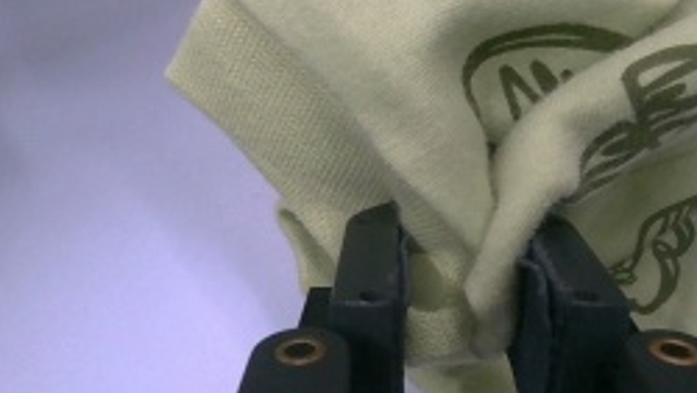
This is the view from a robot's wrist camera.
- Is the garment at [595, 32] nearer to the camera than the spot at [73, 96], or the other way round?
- Looks like the garment at [595, 32].
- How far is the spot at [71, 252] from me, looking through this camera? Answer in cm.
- I'd say 17.8 cm.
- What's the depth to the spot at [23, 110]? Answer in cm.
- Maybe 21.2 cm.
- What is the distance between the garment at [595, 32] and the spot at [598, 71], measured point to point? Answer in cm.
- I get 0.9 cm.
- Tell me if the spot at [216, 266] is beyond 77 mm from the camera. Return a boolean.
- true
